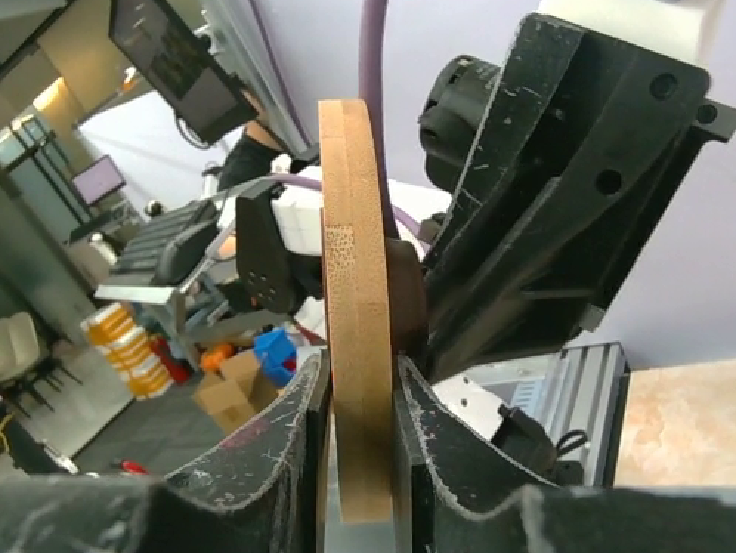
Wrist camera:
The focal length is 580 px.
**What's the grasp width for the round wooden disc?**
1.2 cm.

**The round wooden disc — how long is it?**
9.5 cm.

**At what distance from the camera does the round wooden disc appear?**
11.7 cm.

